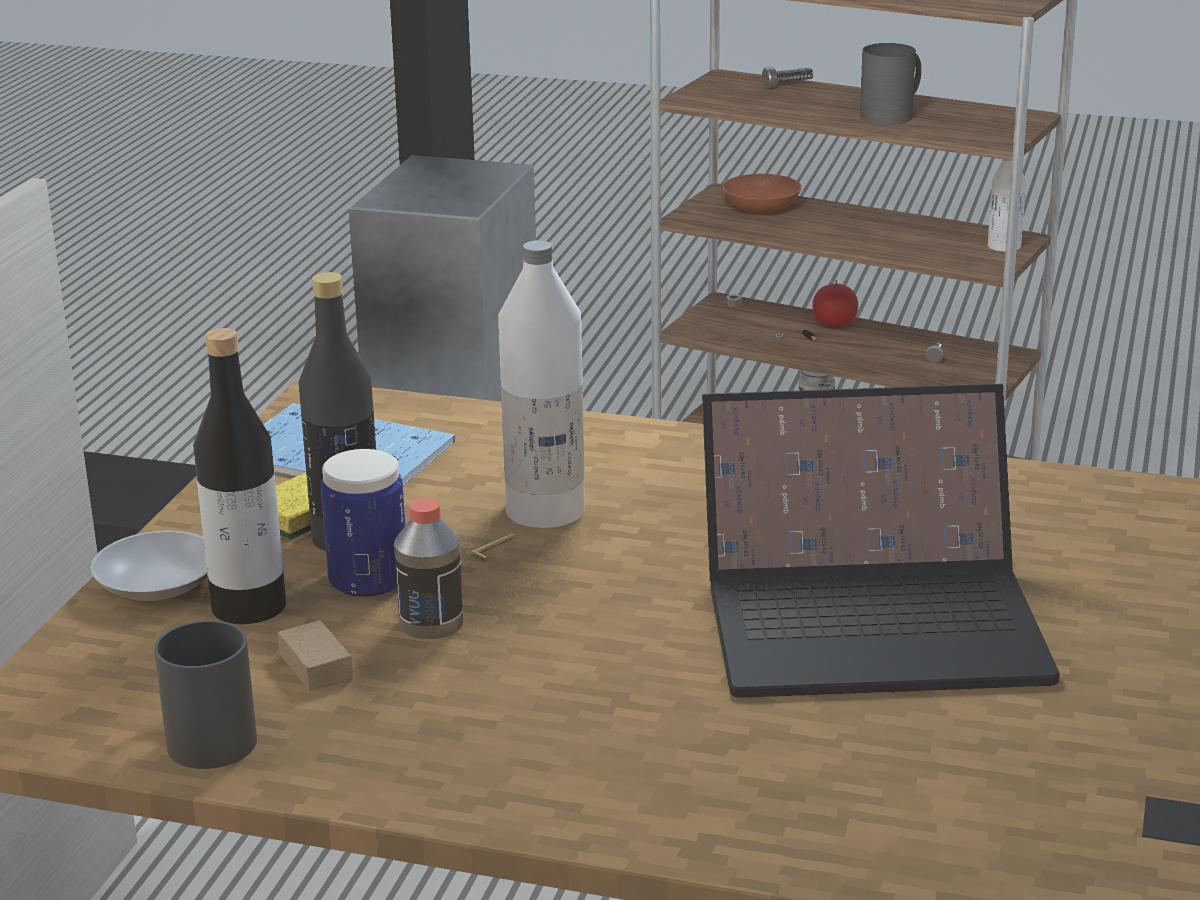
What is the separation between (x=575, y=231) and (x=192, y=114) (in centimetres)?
160.8

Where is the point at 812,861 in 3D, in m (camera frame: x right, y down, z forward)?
(0.177, 0.343, 1.747)

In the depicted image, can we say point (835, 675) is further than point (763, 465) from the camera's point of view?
No

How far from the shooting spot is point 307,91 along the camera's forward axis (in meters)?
6.61

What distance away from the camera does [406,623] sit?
6.826ft

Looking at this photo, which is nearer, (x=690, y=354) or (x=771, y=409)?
(x=771, y=409)

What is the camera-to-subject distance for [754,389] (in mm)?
4517

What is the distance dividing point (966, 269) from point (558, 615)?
1.48 metres

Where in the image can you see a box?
(315, 655)

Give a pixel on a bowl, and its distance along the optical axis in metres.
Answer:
[152, 565], 2.213 metres

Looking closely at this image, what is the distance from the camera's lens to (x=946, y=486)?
7.113 ft

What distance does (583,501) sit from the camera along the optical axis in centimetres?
230.8

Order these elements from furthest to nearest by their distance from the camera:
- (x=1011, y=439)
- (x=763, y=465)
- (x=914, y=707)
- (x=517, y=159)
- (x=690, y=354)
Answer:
1. (x=517, y=159)
2. (x=690, y=354)
3. (x=1011, y=439)
4. (x=763, y=465)
5. (x=914, y=707)

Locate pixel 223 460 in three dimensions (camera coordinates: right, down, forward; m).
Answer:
(-0.365, 0.010, 2.029)

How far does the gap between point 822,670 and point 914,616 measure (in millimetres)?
141

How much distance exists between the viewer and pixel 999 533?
85.27 inches

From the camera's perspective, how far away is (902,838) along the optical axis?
1.77 m

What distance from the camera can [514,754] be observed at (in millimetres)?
1895

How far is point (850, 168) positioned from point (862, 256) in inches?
97.61
